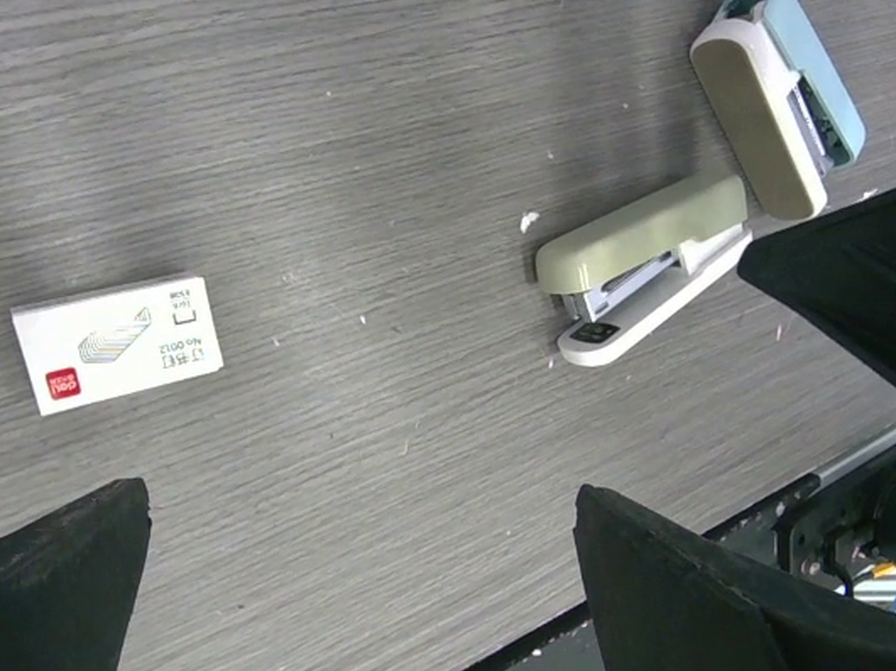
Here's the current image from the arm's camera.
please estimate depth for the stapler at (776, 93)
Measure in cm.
30.7 cm, roughly.
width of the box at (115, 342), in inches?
I'd estimate 1.2 in.
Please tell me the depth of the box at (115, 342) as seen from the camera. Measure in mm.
It's 216 mm away.
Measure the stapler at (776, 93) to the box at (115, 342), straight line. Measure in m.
Looks like 0.287 m.
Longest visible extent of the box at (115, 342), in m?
It's about 0.054 m long.
